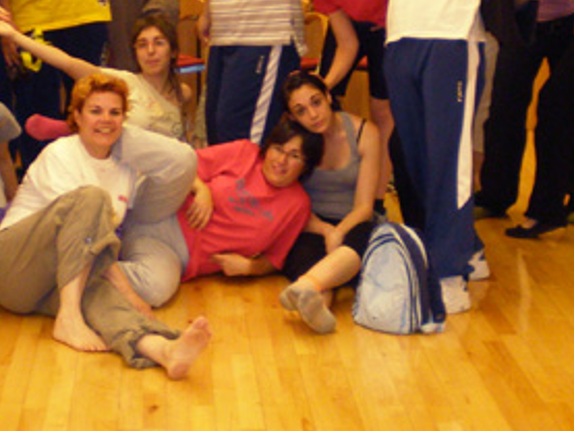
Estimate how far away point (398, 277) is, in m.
4.027
